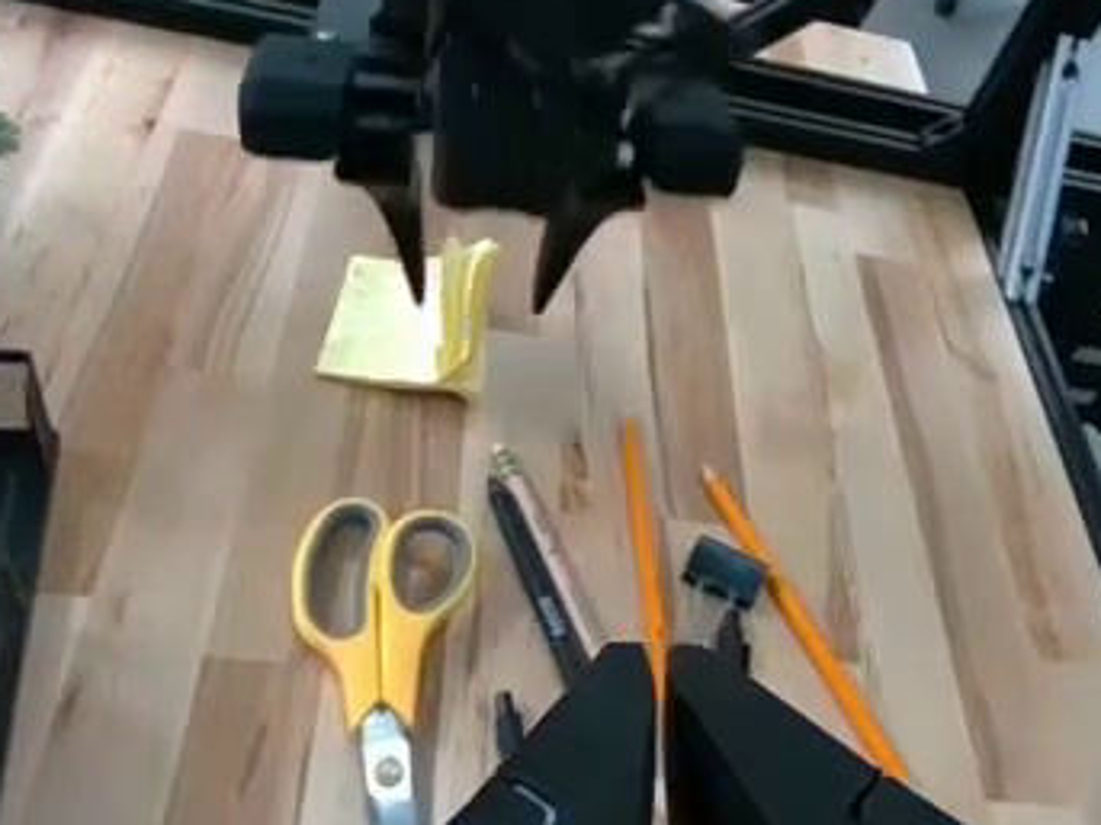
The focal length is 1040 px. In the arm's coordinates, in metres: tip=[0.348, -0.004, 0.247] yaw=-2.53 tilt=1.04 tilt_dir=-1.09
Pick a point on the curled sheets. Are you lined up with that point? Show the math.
Curled sheets: at (463, 287)
Going straight down, the gripper lands: below the image
Gap right in the image: about -0.019 m
Gap up in the image: about 0.348 m
Image right, in the arm's axes = (cos(yaw), sin(yaw)) = (cos(-2.53), sin(-2.53)) = (-0.819, -0.574)
Image up, in the arm's axes = (-sin(yaw), cos(yaw)) = (0.574, -0.819)
Move = gap right * image right + gap up * image up = -0.019 * (-0.819, -0.574) + 0.348 * (0.574, -0.819) = (0.215, -0.274) m
Goal = tip + move = (0.348, -0.004) + (0.215, -0.274) = (0.563, -0.278) m
Distance to move = sqrt(0.215^2 + (-0.274)^2) = 0.348 m
Lined up (within 0.02 m)? 0.348 >= 0.02, so no
